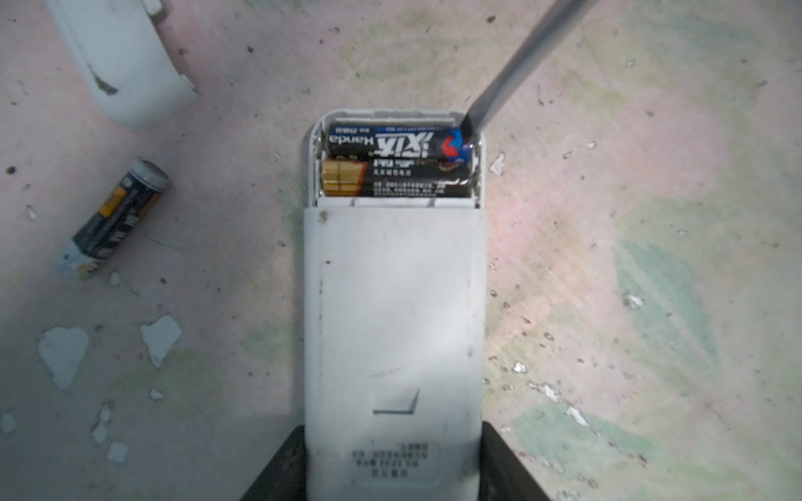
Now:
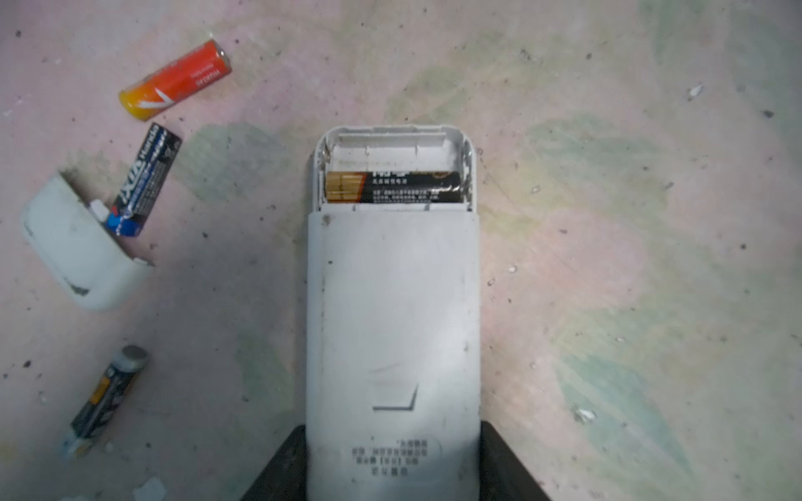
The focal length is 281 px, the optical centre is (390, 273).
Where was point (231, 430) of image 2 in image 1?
[264, 274]
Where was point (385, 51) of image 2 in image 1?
out of view
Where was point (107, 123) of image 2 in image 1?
out of view
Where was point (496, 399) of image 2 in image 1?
[551, 275]
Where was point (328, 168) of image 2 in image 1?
moved
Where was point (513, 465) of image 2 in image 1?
on the gripper
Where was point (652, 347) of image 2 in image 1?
[710, 244]
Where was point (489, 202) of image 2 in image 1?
[580, 68]
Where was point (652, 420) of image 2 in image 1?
[695, 312]
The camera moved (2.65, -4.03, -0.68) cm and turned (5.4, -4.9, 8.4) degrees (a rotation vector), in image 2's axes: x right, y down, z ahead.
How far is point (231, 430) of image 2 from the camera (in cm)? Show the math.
In image 1: (264, 274)
Lens distortion: small, but non-square pixels can throw off triangulation
Depth by eye ≈ 10.7 cm
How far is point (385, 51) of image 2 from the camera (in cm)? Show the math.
In image 1: out of view, so can't triangulate
Depth by eye ≈ 11.0 cm
